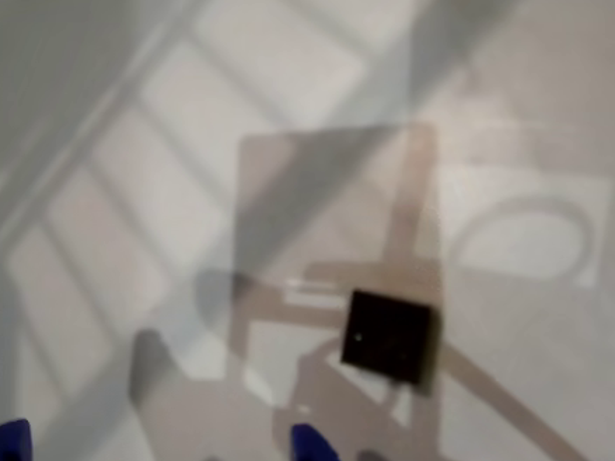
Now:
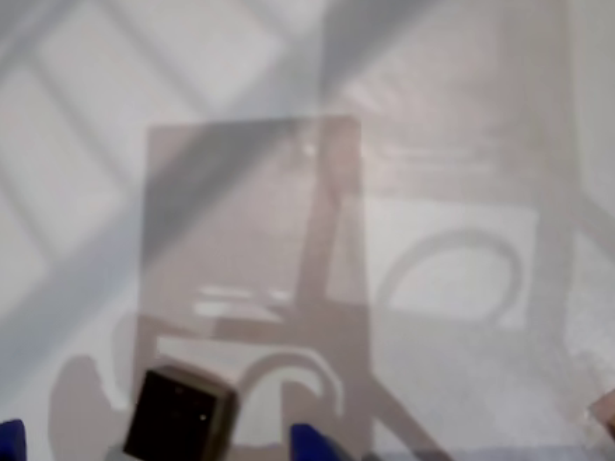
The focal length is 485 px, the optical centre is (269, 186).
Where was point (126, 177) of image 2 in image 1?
[296, 126]
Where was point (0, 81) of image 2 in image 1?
[166, 59]
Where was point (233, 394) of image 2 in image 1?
[427, 309]
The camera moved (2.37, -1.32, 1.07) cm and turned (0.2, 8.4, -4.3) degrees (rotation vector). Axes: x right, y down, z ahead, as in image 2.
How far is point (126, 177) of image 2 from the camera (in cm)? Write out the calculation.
In image 1: (296, 126)
Lens distortion: small
Corrected for the turn = (296, 126) rotated by (-0.2, -8.4, 4.3) degrees = (229, 127)
Disparity in x = 229 - 126 = 103 px
Pixels from centre = 229 - 269 = -40 px
Depth = (focal length * move right - pixels from centre * move ahead) / disparity = (485 * 2.37 - (-40) * 1.07) / 103 = (1149.45 - (-42.8)) / 103 = 1192.25 / 103 = 11.6 cm
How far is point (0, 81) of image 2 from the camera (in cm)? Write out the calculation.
In image 1: (166, 59)
Lens distortion: small
Corrected for the turn = (166, 59) rotated by (-0.2, -8.4, 4.3) degrees = (99, 45)
Disparity in x = 99 - 0 = 99 px
Pixels from centre = 99 - 269 = -170 px
Depth = (focal length * move right - pixels from centre * move ahead) / disparity = (485 * 2.37 - (-170) * 1.07) / 99 = (1149.45 - (-181.9)) / 99 = 1331.35 / 99 = 13.4 cm
